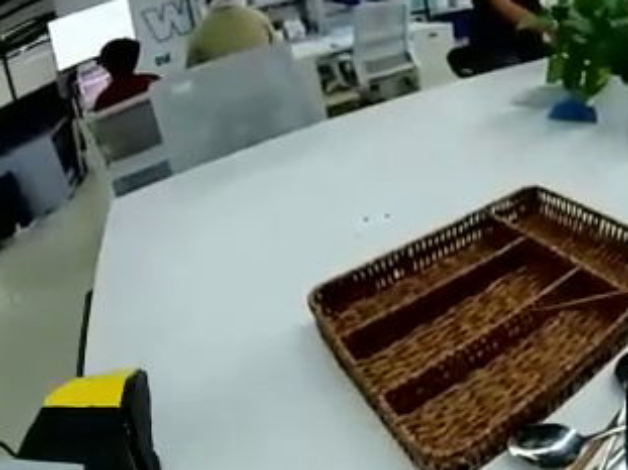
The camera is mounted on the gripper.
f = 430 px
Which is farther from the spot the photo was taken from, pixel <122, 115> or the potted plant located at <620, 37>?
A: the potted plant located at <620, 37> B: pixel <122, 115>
B
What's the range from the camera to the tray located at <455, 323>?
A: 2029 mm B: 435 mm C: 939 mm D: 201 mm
B
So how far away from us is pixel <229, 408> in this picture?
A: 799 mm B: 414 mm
B
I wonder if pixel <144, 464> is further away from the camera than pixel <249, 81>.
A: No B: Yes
A
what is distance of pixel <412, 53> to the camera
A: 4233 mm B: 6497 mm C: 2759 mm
C
